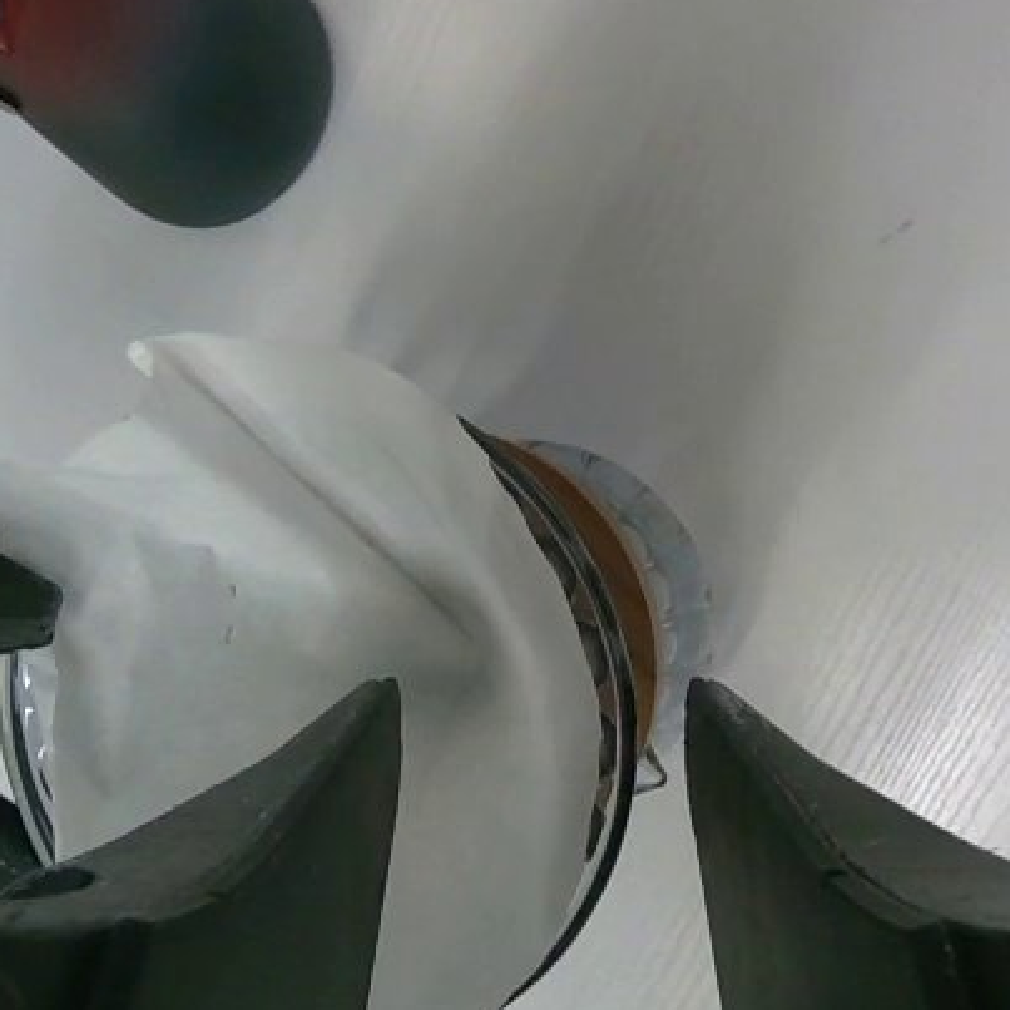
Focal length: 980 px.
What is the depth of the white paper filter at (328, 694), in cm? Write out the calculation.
True size ~ 9.0 cm
Edges: (48, 768), (572, 630)
Apparent size = sqrt((572 - 48)**2 + (768 - 630)**2) = 542 px
Distance = focal length * true size / apparent size = 980 * 9.0 / 542 = 16.3 cm
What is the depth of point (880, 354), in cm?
27.9
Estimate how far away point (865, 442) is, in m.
0.282
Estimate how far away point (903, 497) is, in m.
0.280
